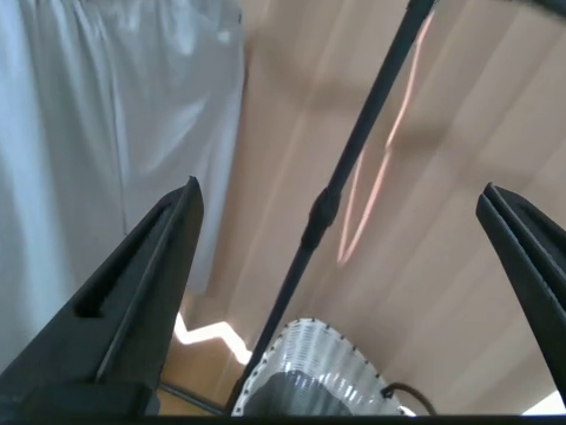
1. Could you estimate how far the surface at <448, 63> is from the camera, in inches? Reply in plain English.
From where the picture was taken, the surface at <448, 63> is about 24.9 in away.
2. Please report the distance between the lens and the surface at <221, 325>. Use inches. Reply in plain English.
The estimated depth of the surface at <221, 325> from the camera is 46.4 in.
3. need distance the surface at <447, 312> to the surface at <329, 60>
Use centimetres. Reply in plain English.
Taking depth into account, the surface at <447, 312> and the surface at <329, 60> are 66.3 cm apart.
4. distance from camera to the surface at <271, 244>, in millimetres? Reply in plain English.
In this image, the depth of the surface at <271, 244> is roughly 972 mm.
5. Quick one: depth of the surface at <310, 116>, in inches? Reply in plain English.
Along the camera's viewing axis, the surface at <310, 116> is 29.0 in out.
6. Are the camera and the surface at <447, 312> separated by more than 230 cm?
no
